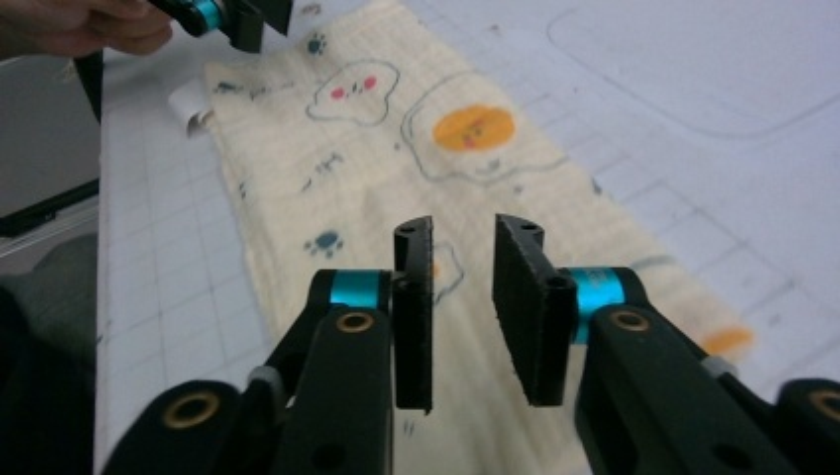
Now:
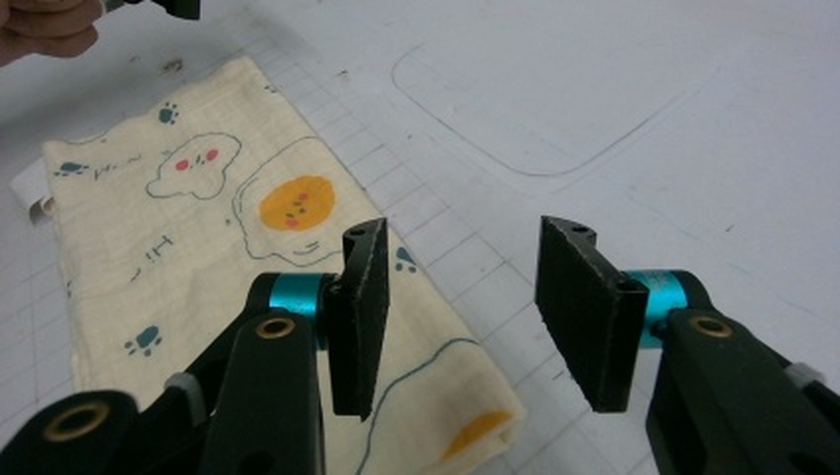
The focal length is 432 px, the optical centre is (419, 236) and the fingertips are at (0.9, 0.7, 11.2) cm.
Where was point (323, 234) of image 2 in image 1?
[505, 153]
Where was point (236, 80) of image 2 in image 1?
[384, 11]
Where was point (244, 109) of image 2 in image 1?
[396, 37]
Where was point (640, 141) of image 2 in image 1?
[839, 113]
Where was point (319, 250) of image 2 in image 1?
[502, 167]
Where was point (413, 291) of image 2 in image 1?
[610, 213]
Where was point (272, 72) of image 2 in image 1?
[417, 16]
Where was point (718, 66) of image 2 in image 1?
out of view
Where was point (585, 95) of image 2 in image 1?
[766, 67]
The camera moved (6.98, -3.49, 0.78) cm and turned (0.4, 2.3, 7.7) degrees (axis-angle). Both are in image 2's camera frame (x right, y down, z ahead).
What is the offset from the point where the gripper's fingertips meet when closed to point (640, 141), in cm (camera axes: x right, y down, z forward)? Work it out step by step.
Same point in image 1: (839, 113)
Lens distortion: small
Corrected for the turn = (839, 113) rotated by (-0.4, -2.3, -7.7) degrees = (787, 69)
Shift in x = 787 - 640 = 147 px
Pixels from centre = 787 - 419 = 368 px
Depth = (focal length × move right - pixels from centre × move ahead) / shift = (432 × 6.98 - 368 × 0.78) / 147 = (3015.36 - 287.04) / 147 = 2728.32 / 147 = 18.6 cm
Right of the camera = (x - centre x) × depth / focal length = (640 - 419) × 18.6 / 432 = 9.5 cm
Down from the camera = (y - centre y) × depth / focal length = (141 - 236) × 18.6 / 432 = -4.1 cm
Offset = (right, down, depth) - fingertips = (9.5, -4.1, 18.6) - (0.9, 0.7, 11.2) = (8.6, -4.8, 7.4) cm
Between the fingers? no
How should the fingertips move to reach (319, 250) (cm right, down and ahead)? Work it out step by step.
Same point in image 1: (502, 167)
Lens distortion: small
Corrected for the turn = (502, 167) rotated by (-0.4, -2.3, -7.7) degrees = (474, 161)
Shift in x = 474 - 319 = 155 px
Pixels from centre = 474 - 419 = 55 px
Depth = (focal length × move right - pixels from centre × move ahead) / shift = (432 × 6.98 - 55 × 0.78) / 155 = (3015.36 - 42.9) / 155 = 2972.46 / 155 = 19.2 cm
Right of the camera = (x - centre x) × depth / focal length = (319 - 419) × 19.2 / 432 = -4.4 cm
Down from the camera = (y - centre y) × depth / focal length = (250 - 236) × 19.2 / 432 = 0.6 cm
Offset = (right, down, depth) - fingertips = (-4.4, 0.6, 19.2) - (0.9, 0.7, 11.2) = (-5.3, -0.1, 8.0) cm
Between the fingers? no
